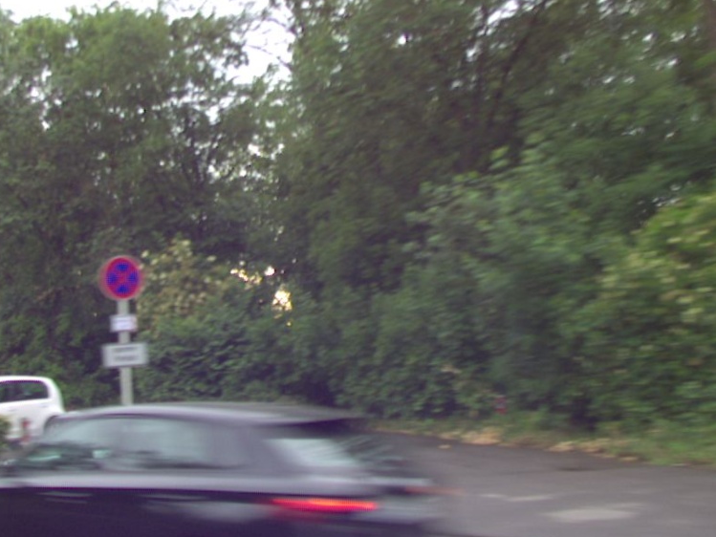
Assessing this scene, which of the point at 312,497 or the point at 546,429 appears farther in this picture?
the point at 546,429

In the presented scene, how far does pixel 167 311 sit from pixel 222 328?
267 centimetres

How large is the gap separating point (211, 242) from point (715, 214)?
65.3 feet

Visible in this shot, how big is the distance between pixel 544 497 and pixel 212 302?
82.4 feet

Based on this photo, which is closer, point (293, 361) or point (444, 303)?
point (444, 303)

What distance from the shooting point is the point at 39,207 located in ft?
107

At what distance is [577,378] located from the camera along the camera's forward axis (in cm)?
1816

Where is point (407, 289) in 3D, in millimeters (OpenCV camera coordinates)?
(1080, 517, 22694)

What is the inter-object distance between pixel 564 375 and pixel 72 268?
22363 mm

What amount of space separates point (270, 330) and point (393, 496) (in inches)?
846

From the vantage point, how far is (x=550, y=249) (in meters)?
17.5

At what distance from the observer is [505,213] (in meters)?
19.2

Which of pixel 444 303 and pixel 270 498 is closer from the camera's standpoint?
pixel 270 498

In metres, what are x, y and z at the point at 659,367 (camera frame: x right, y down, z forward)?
(4.69, 1.58, 16.16)

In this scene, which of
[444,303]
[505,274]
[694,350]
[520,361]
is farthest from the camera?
[444,303]

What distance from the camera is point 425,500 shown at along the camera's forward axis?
14.9ft

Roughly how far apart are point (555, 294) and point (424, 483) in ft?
45.8

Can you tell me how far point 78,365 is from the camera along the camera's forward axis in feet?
113

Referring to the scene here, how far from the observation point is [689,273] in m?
16.5

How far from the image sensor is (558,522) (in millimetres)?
4961

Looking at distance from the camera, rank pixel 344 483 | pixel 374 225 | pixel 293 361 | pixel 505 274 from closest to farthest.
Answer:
pixel 344 483
pixel 505 274
pixel 374 225
pixel 293 361

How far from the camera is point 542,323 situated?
1827 cm

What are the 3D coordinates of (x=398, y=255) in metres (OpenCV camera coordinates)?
(0.88, -0.28, 23.62)
